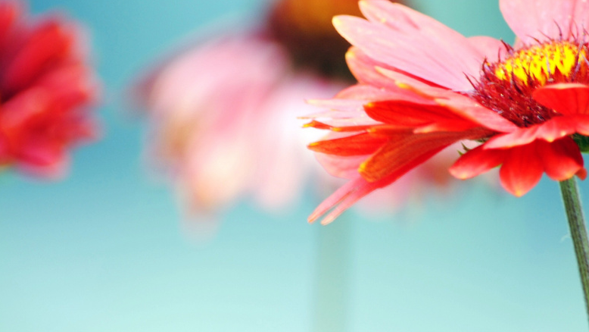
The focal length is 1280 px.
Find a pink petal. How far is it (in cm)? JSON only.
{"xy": [416, 45], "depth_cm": 18.2}
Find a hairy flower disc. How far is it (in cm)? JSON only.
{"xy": [540, 71], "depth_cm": 18.8}
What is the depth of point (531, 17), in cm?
19.6
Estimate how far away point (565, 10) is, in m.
0.194
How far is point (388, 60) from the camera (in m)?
0.178
